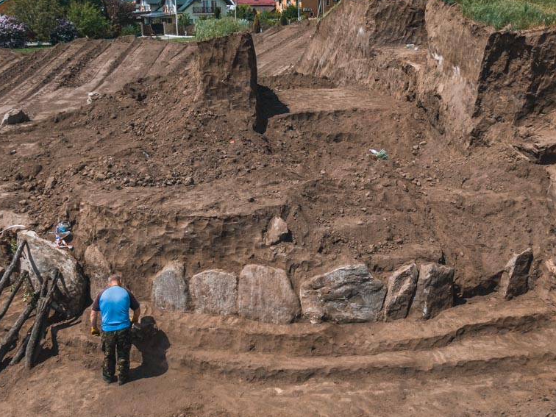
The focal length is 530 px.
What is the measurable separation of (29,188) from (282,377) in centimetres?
515

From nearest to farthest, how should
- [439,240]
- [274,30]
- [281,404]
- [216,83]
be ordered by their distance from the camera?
[281,404] → [439,240] → [216,83] → [274,30]

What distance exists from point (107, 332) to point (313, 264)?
101 inches

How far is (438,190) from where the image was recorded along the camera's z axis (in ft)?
26.3

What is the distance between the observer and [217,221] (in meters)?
6.82

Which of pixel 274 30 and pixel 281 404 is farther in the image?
pixel 274 30

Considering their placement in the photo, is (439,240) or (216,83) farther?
(216,83)

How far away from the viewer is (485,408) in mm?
5821

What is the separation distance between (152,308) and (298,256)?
2.04 metres

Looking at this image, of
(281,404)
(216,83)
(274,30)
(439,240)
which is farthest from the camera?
(274,30)

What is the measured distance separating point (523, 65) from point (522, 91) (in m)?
0.40

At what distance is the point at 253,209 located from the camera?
22.7ft

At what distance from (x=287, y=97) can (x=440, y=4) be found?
3739mm

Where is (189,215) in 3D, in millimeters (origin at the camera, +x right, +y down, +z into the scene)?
(-1137, 81, 6884)

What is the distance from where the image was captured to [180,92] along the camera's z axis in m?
10.9

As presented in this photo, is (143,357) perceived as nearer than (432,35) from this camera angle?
Yes

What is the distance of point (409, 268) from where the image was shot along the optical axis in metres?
6.64

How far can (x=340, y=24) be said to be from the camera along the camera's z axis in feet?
47.9

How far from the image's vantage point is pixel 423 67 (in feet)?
34.8

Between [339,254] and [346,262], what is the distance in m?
0.18

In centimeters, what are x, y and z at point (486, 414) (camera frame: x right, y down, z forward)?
(227, 224, 574)

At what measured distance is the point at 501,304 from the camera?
702 centimetres

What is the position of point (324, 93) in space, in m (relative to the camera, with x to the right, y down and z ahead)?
(1.08, -2.68, 12.11)
